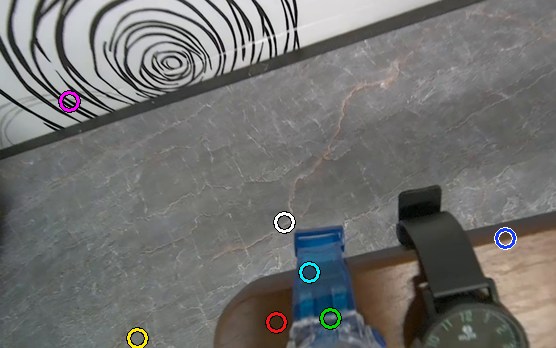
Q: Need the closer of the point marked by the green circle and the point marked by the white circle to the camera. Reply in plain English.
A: Comparing the point marked by the green circle and the point marked by the white circle, the smaller distance from the camera belongs to the point marked by the green circle.
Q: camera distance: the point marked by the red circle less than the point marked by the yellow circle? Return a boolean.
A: true
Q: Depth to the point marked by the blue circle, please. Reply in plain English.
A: The distance from the camera to the point marked by the blue circle is 12.1 centimeters.
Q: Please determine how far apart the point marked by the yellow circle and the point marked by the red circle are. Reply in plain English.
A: Between the point marked by the yellow circle and the point marked by the red circle, the distance is 22.1 centimeters.
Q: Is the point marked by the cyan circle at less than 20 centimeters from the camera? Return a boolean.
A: true
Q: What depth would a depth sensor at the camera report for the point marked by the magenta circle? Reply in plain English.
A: From the viewpoint of this photo, the point marked by the magenta circle is 41.8 centimeters away.
